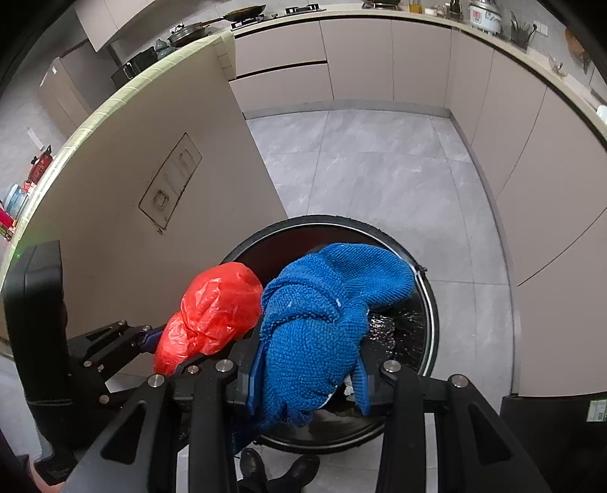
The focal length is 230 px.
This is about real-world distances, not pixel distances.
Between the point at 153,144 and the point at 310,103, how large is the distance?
150.9cm

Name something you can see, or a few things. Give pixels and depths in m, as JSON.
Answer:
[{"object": "blue knitted cloth", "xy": [326, 311], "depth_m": 0.090}]

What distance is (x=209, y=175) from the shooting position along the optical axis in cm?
44.8

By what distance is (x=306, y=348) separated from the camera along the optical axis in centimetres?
8.1

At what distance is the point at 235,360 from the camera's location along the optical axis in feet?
0.268

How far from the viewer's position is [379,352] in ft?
0.285

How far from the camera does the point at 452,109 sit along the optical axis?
3.592ft

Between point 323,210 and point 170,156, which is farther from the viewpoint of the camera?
point 323,210

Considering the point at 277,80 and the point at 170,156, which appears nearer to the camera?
the point at 170,156

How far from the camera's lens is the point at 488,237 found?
0.832 metres

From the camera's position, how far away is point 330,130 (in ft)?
4.352

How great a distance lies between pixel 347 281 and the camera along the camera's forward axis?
0.378 feet

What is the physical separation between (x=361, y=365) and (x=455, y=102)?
169.3 cm

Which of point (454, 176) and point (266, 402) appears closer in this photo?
point (266, 402)

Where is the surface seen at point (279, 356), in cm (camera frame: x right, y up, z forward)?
(-1.0, -3.5, 8.1)

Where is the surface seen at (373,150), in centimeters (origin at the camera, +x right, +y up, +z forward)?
(37.9, 62.4, 117.4)

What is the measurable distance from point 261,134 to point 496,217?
5.044 ft

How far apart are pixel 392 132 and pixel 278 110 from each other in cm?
87.2
